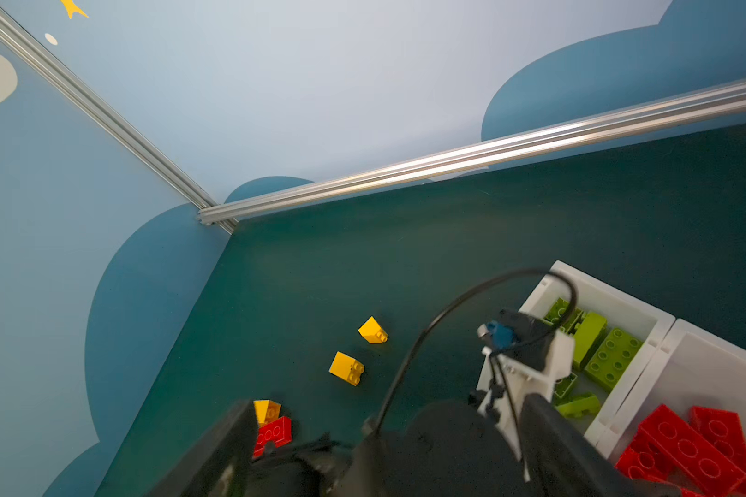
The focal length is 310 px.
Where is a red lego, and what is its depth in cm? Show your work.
Location: (707, 467)
Endpoints: (679, 466), (703, 438)
Apparent size = sqrt((703 - 679)**2 + (466 - 438)**2) = 37 px
Real size ~ 3.2 cm
Distance from the camera = focal length * real size / apparent size = 310 * 3.2 / 37 = 26.8 cm
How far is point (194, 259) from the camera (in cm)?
87.1
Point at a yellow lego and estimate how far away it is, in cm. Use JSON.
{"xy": [348, 369], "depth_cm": 48.5}
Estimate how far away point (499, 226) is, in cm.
55.1
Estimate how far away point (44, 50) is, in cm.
61.3
